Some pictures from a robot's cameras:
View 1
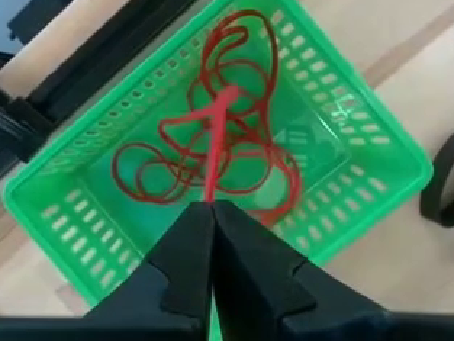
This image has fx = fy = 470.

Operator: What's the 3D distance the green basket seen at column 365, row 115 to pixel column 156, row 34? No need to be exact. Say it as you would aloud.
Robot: four inches
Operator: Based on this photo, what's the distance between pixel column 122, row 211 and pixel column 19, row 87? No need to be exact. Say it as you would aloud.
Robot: three inches
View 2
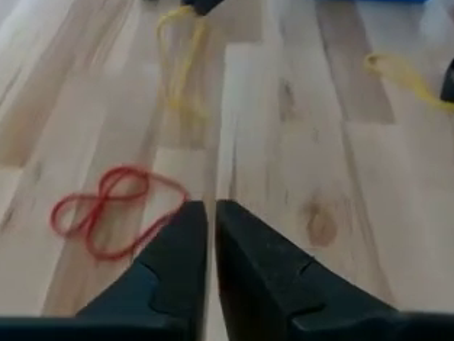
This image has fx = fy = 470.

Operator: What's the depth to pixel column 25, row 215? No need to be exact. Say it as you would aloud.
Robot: eleven inches
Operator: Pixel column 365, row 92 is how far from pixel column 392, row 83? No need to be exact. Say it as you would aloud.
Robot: one inch
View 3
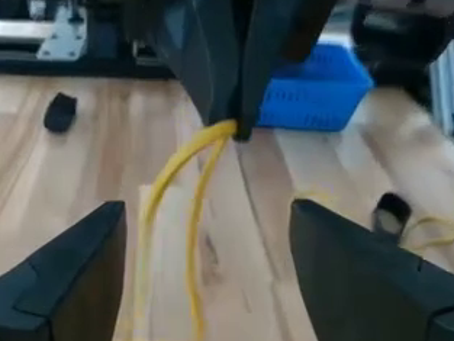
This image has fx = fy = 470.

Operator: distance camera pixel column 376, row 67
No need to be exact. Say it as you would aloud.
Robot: twenty-three inches
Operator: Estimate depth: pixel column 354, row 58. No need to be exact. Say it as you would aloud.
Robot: twenty inches
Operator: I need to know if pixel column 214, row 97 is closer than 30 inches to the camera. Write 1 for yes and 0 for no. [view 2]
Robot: 1
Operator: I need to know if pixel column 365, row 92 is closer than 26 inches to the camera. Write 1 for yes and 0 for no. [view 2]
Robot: 1
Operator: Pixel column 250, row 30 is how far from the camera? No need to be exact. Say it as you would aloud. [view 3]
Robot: five inches
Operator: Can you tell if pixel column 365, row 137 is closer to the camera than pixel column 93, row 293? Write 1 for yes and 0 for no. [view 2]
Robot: 0
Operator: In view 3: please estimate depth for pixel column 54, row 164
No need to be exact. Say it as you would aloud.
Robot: sixteen inches
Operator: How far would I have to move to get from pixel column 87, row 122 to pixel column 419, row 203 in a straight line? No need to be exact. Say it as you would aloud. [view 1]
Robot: seven inches
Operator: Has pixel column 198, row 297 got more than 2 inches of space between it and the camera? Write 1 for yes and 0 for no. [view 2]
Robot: 1
